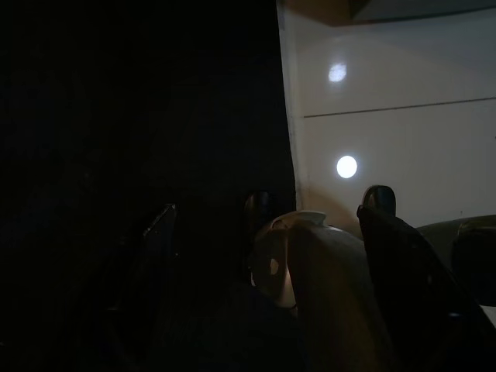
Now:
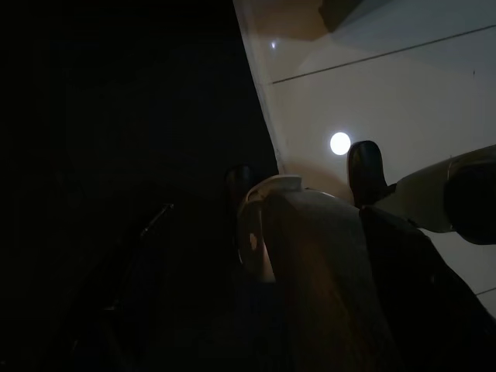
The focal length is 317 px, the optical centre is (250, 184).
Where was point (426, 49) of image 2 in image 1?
[448, 108]
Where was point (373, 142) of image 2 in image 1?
[390, 188]
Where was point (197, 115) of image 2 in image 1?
[229, 137]
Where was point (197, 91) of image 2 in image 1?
[233, 115]
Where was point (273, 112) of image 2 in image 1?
[300, 145]
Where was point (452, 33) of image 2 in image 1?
[474, 97]
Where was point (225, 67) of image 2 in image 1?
[262, 97]
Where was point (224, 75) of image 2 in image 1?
[260, 104]
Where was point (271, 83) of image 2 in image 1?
[302, 117]
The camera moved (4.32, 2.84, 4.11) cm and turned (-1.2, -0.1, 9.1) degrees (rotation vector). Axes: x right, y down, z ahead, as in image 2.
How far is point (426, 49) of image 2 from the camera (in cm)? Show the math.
Match in image 1: (448, 108)
Lens distortion: small
With the camera's turn undone = (448, 108) rotated by (1.2, 0.1, -9.1) degrees = (435, 70)
Disparity in y = 70 − 49 = 21 px
Pixels from centre = 70 − 184 = -114 px
Depth = (focal length × move down − pixels from centre × move ahead) / disparity = (317 × 2.84 − (-114) × 4.11) / 21 = (900.28 − (-468.54)) / 21 = 1368.82 / 21 = 65.2 cm
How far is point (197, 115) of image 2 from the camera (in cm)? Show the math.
Match in image 1: (229, 137)
Lens distortion: small
With the camera's turn undone = (229, 137) rotated by (1.2, 0.1, -9.1) degrees = (222, 134)
Disparity in x = 222 − 197 = 25 px
Pixels from centre = 222 − 250 = -28 px
Depth = (focal length × move right − pixels from centre × move ahead) / disparity = (317 × 4.32 − (-28) × 4.11) / 25 = (1369.44 − (-115.08)) / 25 = 1484.52 / 25 = 59.4 cm
